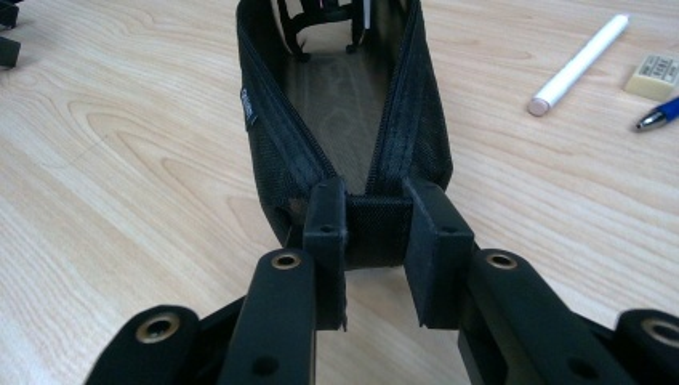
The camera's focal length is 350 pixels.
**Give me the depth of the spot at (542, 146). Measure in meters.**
0.203 m

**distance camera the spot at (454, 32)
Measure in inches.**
11.5 in

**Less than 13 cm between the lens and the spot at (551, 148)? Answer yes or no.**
No

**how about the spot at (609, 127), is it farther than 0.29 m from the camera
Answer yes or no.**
No

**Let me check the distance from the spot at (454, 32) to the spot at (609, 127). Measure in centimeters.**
14.3 cm

